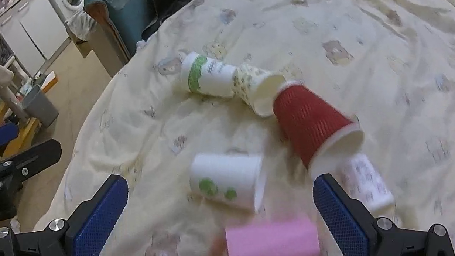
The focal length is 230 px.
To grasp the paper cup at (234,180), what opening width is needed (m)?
Around 0.06 metres
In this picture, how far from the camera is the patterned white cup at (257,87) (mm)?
Around 313 millimetres
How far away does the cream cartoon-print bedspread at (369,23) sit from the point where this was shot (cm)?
Around 44 centimetres
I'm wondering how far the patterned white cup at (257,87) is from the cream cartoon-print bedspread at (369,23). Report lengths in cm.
Around 38 centimetres
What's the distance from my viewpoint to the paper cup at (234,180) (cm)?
Around 24 centimetres
